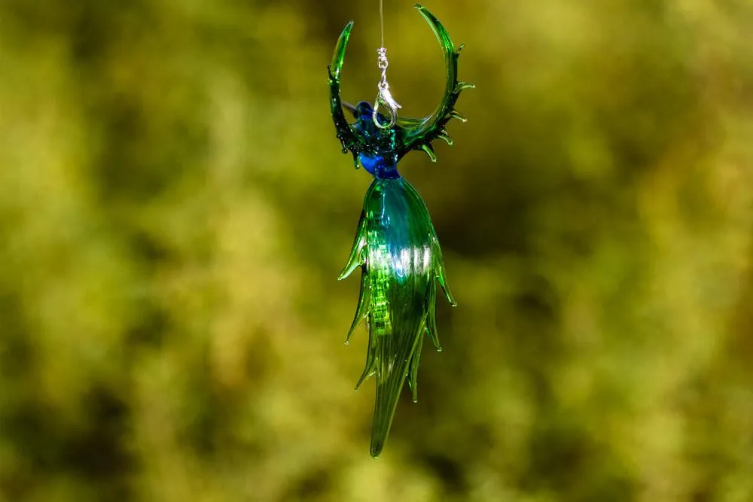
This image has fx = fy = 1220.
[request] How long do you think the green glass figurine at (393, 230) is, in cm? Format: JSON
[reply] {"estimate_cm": 12.4}
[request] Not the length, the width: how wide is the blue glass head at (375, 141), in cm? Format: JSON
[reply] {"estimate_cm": 1.3}
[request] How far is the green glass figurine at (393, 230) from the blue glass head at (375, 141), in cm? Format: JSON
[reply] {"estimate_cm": 2.5}
